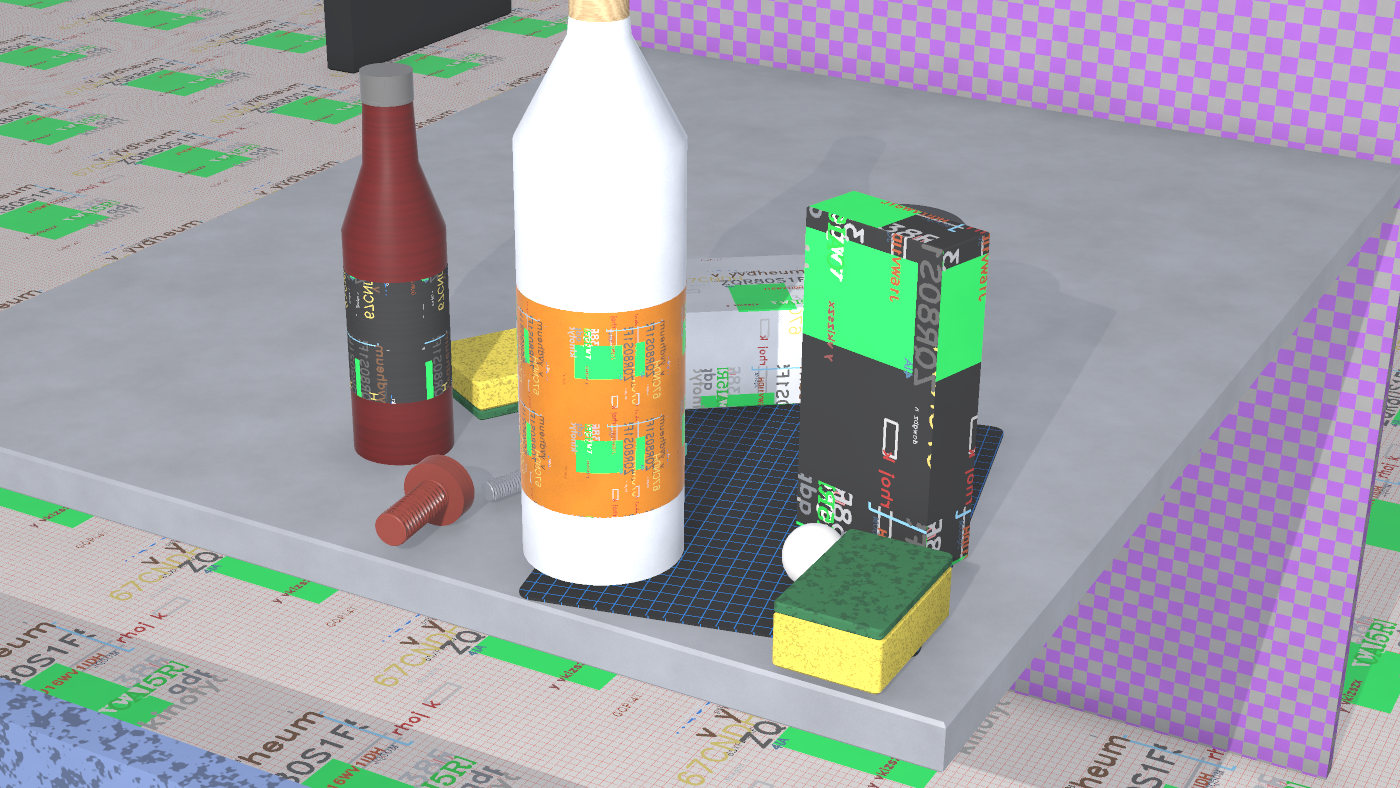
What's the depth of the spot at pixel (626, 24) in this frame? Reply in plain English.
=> 106.5 centimeters.
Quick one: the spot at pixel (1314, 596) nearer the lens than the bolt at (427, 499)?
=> Nope
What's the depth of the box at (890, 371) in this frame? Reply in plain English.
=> I'd estimate 113.1 centimeters.
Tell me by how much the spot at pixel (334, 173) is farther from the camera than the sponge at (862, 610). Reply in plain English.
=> 72.4 centimeters behind.
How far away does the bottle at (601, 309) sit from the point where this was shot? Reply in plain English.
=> Roughly 108.7 centimeters from the viewpoint.
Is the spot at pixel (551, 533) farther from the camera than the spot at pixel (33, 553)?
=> Nope
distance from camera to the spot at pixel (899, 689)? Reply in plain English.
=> Approximately 106.2 centimeters.
